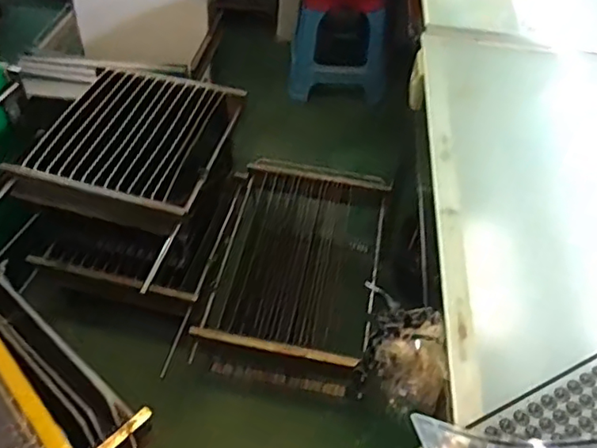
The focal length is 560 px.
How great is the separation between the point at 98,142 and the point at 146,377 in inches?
23.25

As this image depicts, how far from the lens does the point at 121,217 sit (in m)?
1.352

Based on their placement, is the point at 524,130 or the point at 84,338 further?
the point at 84,338

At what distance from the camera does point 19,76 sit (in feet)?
4.610

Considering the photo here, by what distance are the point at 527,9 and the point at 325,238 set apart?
1.194m

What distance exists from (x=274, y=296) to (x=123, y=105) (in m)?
0.603

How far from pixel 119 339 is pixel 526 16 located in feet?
5.680

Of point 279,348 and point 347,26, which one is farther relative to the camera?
point 347,26

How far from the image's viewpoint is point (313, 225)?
1.533 metres

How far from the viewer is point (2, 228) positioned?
4.871 ft

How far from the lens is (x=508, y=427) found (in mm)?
608

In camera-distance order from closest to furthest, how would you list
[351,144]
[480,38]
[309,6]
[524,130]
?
[524,130], [480,38], [309,6], [351,144]

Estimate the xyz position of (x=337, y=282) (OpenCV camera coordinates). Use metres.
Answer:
(0.099, 0.148, 1.410)

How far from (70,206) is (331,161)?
53.17 inches

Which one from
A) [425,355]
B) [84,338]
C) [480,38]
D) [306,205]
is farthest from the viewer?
[306,205]

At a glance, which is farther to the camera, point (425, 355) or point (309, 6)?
point (309, 6)

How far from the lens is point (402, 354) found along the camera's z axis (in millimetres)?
703

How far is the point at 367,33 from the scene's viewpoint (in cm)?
219.4

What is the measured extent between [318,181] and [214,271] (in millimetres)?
417

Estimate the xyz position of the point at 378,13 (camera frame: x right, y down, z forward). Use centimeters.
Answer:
(31.0, -81.0, 216.1)

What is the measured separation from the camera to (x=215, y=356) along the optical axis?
4.784ft

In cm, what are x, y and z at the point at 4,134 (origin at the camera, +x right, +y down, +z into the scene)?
(-73.0, -22.3, 139.3)

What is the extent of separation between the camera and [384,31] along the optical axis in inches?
86.10
